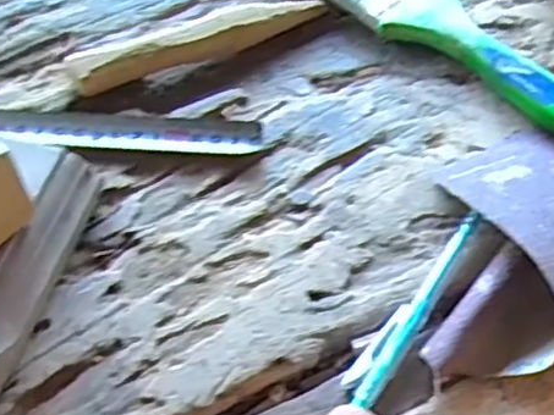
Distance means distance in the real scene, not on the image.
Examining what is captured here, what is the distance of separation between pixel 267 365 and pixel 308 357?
0.018 meters

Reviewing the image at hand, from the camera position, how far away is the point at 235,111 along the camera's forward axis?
38.5 centimetres

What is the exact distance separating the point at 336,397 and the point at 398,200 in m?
0.100

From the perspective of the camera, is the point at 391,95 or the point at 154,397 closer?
the point at 154,397

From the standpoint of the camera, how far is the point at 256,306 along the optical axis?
0.313m

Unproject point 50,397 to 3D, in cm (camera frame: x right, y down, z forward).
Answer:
(-9.0, 7.6, 29.5)

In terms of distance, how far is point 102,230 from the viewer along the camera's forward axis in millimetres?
340

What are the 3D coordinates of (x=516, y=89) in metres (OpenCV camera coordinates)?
(0.124, -0.061, 0.372)

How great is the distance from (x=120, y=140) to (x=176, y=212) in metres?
0.051

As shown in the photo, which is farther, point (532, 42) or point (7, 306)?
point (532, 42)

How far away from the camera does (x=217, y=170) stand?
1.182 feet

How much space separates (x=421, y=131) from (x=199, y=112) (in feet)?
0.375

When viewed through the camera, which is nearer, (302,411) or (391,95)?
(302,411)

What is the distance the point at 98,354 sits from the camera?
0.302 m

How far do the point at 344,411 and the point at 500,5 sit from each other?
299 mm

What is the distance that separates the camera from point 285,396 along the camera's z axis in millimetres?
299

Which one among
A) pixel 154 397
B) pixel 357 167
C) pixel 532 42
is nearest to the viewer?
pixel 154 397

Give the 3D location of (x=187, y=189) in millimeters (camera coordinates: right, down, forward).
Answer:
(-43, -9, 353)

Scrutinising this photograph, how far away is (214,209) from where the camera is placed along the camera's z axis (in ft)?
1.133

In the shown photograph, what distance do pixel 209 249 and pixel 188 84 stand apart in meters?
0.115

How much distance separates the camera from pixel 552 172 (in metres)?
0.337

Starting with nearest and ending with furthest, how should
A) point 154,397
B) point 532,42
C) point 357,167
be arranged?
1. point 154,397
2. point 357,167
3. point 532,42

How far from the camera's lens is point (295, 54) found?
42.1 cm
